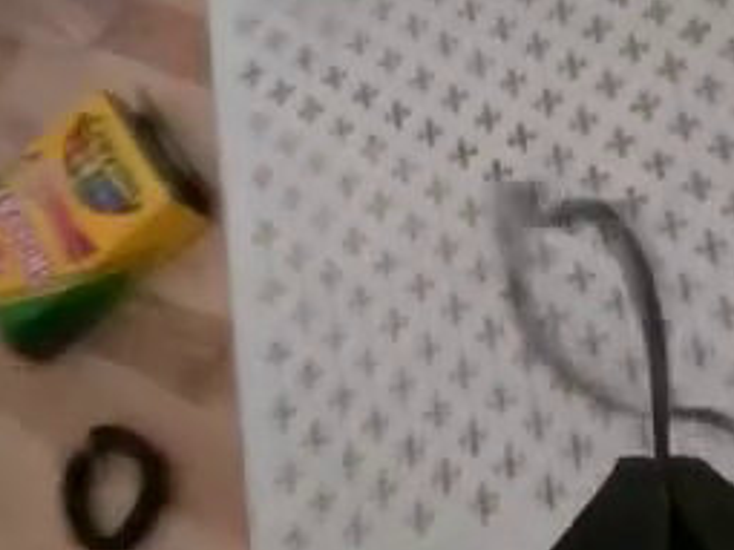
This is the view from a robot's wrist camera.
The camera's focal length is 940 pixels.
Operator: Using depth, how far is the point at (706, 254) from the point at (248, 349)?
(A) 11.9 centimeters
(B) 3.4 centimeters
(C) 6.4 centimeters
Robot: (A) 11.9 centimeters
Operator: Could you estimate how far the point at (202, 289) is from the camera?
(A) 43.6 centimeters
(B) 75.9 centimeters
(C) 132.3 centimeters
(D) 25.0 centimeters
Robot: (A) 43.6 centimeters
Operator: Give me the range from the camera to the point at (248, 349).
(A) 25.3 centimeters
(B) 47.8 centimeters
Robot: (A) 25.3 centimeters
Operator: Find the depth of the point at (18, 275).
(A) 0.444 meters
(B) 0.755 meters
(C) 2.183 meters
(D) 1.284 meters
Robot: (A) 0.444 meters
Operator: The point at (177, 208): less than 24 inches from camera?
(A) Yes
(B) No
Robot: (A) Yes
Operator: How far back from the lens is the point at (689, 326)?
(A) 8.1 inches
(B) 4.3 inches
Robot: (A) 8.1 inches
